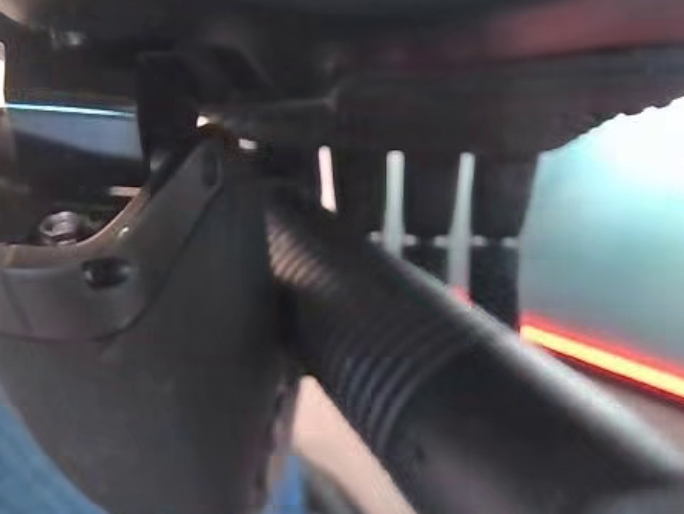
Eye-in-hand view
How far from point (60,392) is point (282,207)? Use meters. They're about 0.051 m apart.
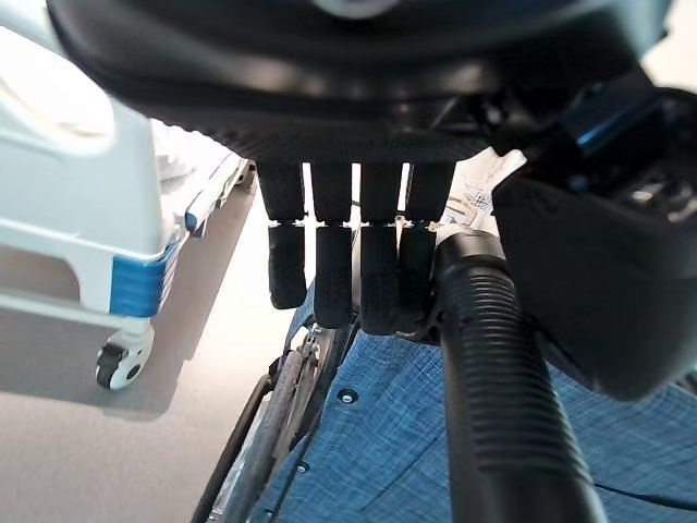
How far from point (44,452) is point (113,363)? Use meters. They're about 0.156 m apart.
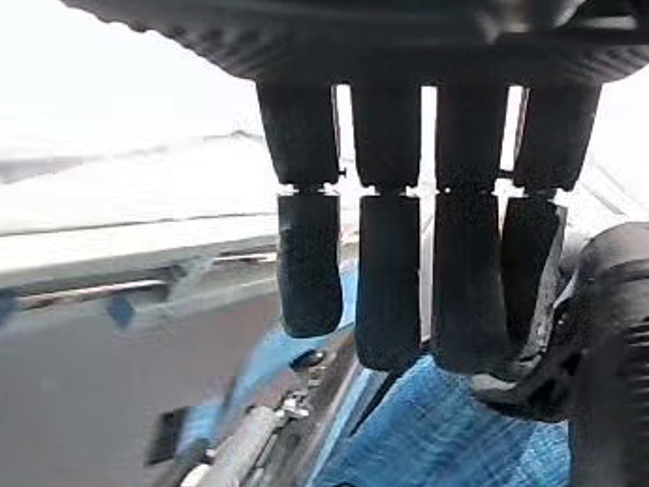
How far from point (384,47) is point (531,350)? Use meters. They're about 0.072 m apart.
